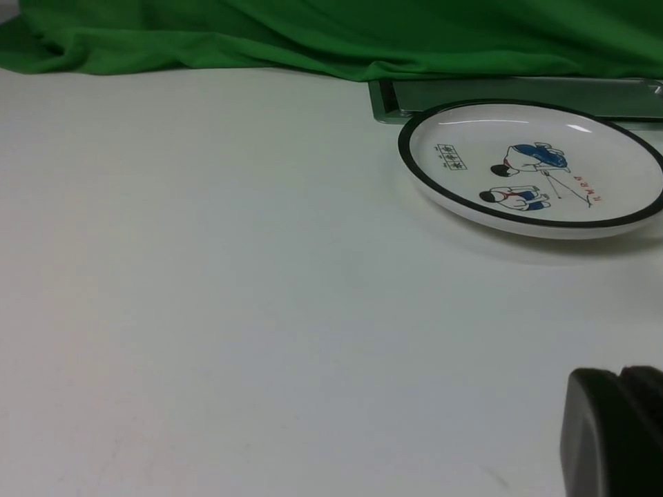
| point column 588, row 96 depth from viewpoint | 56.9 centimeters |
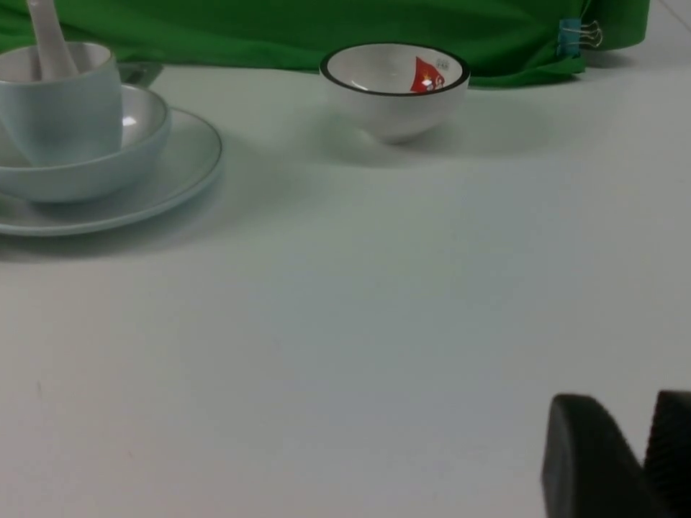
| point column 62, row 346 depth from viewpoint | 33.2 centimeters |
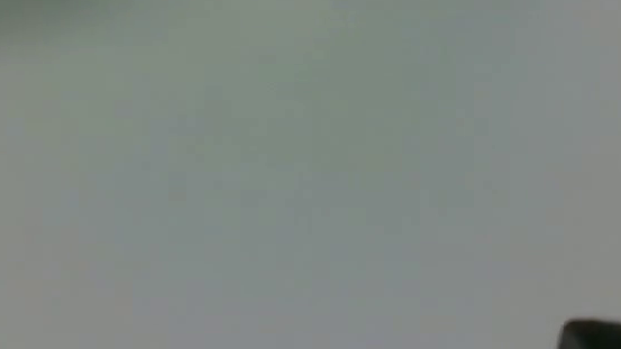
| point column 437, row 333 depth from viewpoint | 31.5 centimeters |
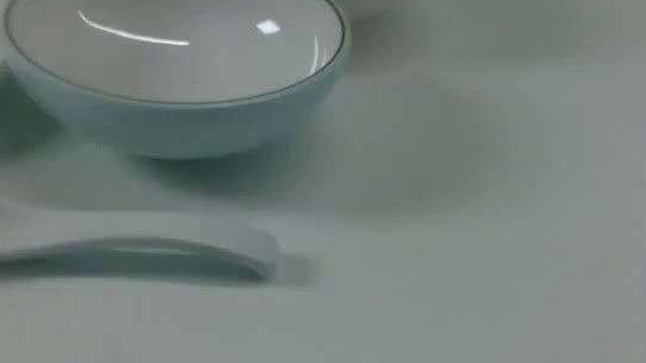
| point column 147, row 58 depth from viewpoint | 47.9 centimeters |
